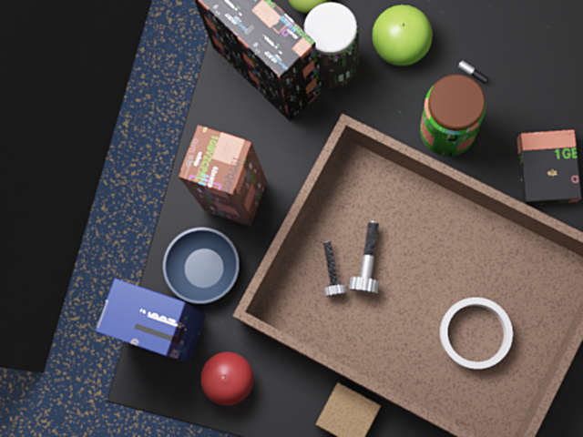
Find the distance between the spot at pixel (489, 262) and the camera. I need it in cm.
About 139 cm from the camera.
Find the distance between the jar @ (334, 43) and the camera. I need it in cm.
About 131 cm from the camera.
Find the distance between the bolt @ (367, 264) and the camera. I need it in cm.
About 138 cm from the camera.
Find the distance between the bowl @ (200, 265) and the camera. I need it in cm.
About 142 cm from the camera.
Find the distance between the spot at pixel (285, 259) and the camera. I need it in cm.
About 141 cm from the camera.
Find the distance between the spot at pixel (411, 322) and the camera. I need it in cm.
About 138 cm from the camera.
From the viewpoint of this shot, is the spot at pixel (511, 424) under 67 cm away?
No.
